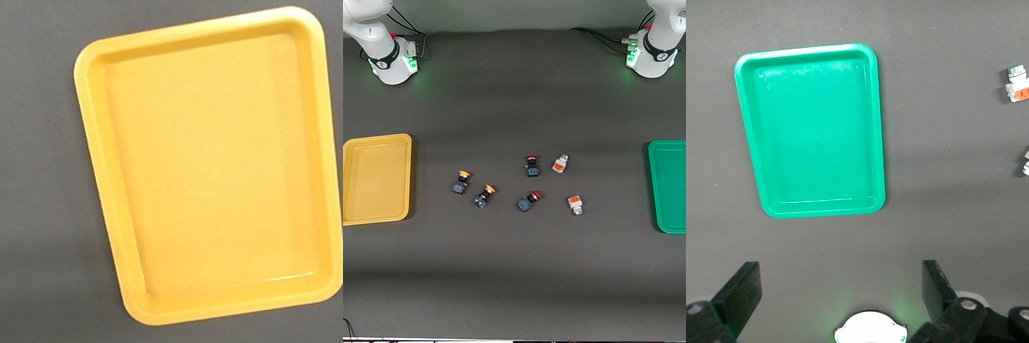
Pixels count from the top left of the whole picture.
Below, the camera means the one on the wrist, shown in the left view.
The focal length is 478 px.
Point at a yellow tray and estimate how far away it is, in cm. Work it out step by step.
Pixel: (210, 165)
Edges: (193, 23), (238, 314)
Span in pixels = √((238 - 193)² + (314 - 23)²) = 294 px
True span ≈ 33.3 cm
Distance = focal length · true span / span in pixels = 478 · 33.3 / 294 = 54.1 cm
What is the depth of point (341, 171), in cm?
55.0
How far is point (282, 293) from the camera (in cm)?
57.2
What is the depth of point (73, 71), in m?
0.533
